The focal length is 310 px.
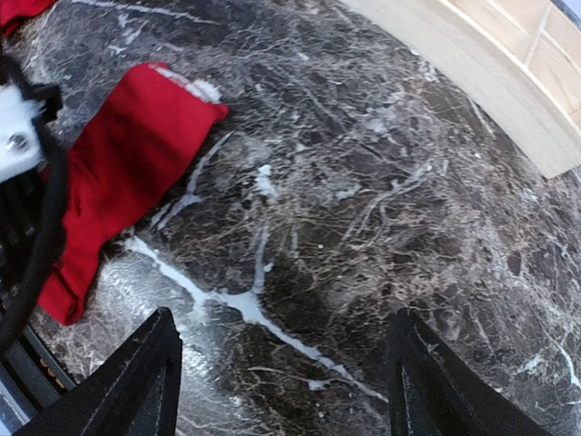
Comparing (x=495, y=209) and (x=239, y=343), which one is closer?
(x=239, y=343)

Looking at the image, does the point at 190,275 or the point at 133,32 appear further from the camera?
the point at 133,32

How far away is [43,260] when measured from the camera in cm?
6.5

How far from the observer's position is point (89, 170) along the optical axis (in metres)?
0.163

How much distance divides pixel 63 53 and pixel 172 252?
0.201m

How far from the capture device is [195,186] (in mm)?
172

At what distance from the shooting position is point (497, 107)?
0.592 ft

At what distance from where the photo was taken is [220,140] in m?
0.178

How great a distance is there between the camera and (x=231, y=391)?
149 millimetres

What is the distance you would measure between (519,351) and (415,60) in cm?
22.4

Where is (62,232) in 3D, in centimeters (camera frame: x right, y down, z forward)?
(-6.0, 0.4, 7.1)

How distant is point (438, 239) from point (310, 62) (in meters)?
0.142

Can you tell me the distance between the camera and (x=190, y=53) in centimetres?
19.1

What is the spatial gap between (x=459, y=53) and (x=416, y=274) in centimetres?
15.4

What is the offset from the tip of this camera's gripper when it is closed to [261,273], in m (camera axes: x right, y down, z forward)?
(-0.012, -0.001, 0.083)

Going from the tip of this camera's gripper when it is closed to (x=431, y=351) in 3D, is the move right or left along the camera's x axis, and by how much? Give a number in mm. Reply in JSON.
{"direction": "right", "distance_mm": 30}

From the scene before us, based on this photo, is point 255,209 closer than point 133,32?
Yes

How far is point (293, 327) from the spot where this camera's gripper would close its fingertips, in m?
0.083

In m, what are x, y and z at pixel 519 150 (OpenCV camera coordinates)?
(0.184, -0.053, 0.188)

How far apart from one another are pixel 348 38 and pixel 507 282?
0.671 ft

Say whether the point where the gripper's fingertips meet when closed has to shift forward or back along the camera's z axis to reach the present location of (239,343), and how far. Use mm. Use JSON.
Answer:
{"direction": "forward", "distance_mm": 75}

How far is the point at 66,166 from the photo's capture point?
77 mm

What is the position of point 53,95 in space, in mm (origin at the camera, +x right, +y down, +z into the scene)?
(-106, -57, 110)

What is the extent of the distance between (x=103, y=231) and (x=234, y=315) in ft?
0.288

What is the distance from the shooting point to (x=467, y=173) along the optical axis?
0.181m
